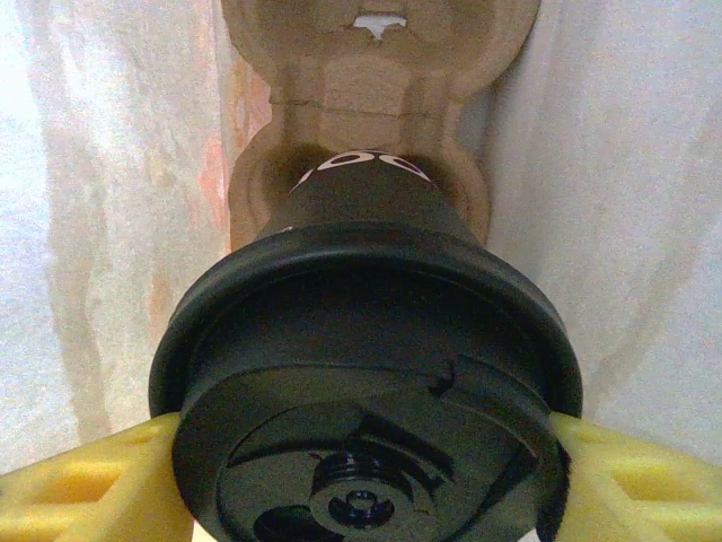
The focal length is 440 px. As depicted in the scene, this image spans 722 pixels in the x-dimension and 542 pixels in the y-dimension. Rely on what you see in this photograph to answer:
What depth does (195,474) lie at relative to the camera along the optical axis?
3.06 inches

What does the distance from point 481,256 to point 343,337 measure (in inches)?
1.12

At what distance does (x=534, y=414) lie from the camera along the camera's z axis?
0.069m

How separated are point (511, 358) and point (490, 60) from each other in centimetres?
12.7

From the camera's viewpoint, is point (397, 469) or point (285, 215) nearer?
point (397, 469)

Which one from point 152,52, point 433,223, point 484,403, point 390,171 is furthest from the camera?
point 152,52

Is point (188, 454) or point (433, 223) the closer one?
point (188, 454)

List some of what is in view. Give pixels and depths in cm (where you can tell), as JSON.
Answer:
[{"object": "cardboard tray", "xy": [378, 68]}, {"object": "coffee cup", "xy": [367, 339], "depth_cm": 6.6}]

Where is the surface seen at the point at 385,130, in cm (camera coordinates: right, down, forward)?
(1.1, -5.2, 16.3)

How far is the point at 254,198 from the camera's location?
6.88 inches

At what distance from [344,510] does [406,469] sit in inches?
0.64

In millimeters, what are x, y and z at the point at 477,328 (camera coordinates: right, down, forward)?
(20, 9, 74)

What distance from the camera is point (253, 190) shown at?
0.567 ft

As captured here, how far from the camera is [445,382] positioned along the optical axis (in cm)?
6.4

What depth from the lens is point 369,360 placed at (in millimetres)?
63

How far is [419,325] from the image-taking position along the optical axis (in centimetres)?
7.0

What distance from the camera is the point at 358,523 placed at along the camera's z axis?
80 mm

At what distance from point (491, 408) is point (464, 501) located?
24mm
